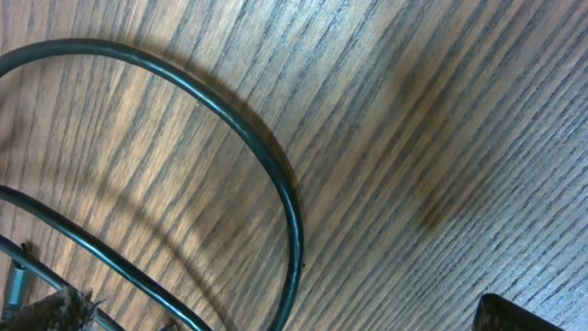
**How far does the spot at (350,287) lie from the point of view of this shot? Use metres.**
roughly 0.135 m

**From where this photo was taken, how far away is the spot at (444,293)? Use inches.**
roughly 5.0 in

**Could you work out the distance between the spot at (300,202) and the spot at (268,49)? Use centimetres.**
roughly 5.0 cm

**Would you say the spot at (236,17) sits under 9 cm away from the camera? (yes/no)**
no

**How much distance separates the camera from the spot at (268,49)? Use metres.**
roughly 0.117 m

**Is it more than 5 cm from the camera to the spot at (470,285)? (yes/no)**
yes

